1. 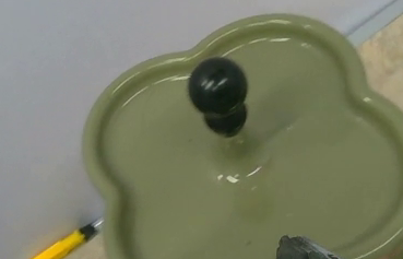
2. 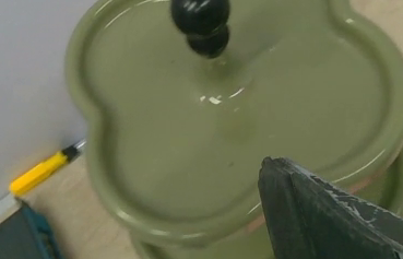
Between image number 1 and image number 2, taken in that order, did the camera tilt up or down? Down.
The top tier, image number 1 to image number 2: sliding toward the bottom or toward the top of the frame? Toward the top.
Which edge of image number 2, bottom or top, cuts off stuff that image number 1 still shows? Top.
